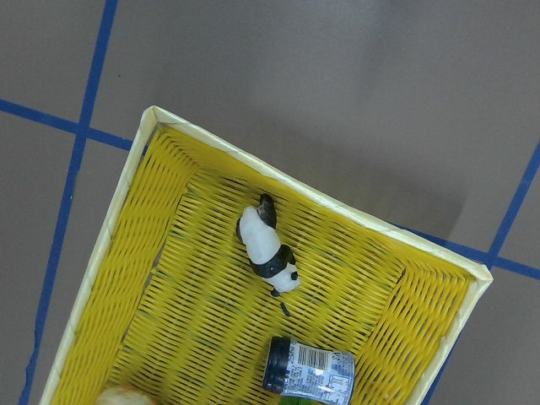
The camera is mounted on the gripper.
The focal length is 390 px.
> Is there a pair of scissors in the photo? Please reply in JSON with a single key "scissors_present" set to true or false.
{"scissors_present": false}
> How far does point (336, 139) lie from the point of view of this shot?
About 35.3cm.
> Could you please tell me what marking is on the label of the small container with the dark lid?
There is a barcode printed on the label.
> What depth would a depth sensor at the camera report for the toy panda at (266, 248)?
Roughly 32.2cm from the viewpoint.
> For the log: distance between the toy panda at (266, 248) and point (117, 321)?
Straight line: 16.0cm.
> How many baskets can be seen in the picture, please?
There is one basket in the picture.
